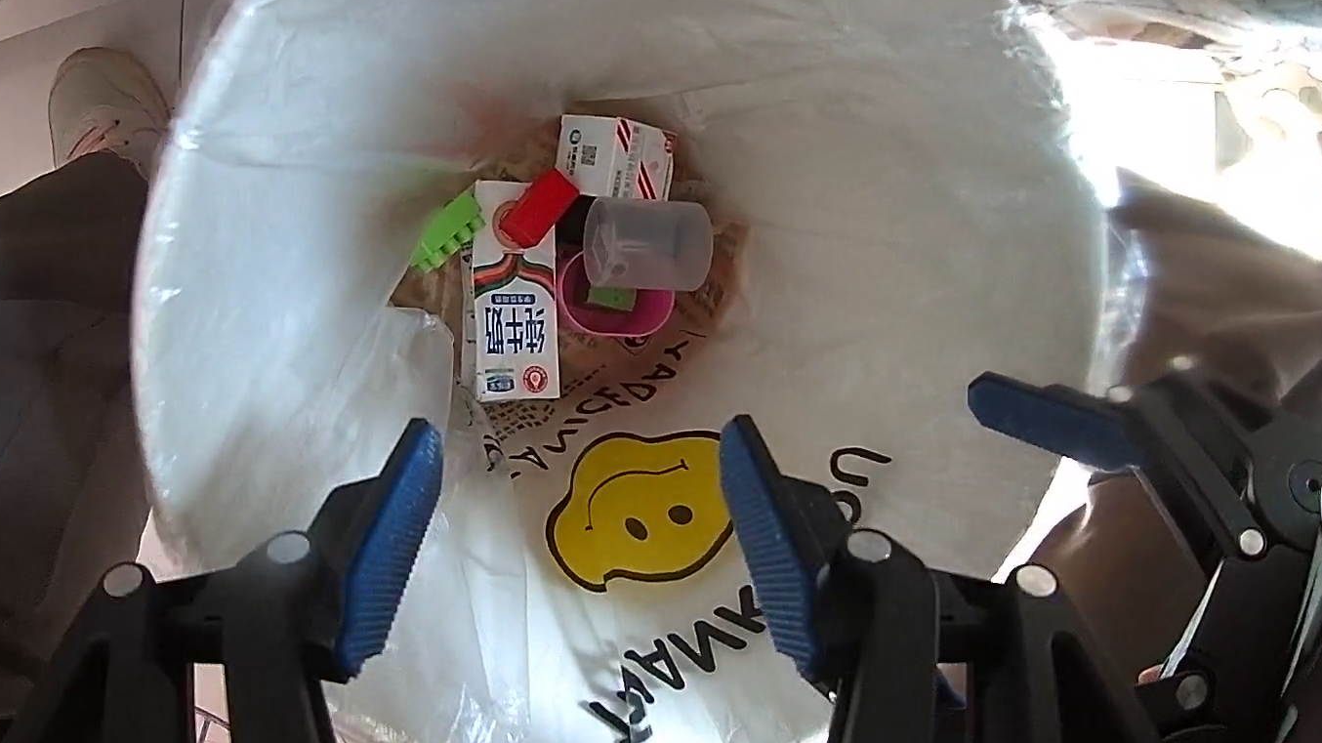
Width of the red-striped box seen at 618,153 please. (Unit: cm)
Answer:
4.3 cm
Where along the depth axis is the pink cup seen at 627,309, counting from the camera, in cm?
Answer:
34.6 cm
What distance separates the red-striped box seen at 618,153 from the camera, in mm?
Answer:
312 mm
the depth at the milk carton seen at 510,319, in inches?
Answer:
12.6 in
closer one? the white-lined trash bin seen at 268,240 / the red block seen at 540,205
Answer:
The white-lined trash bin
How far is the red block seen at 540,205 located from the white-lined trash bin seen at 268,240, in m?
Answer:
0.210 m
